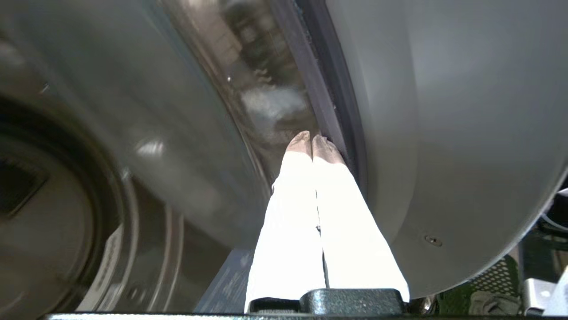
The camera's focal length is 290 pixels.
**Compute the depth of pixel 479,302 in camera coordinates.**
~1.36 metres.

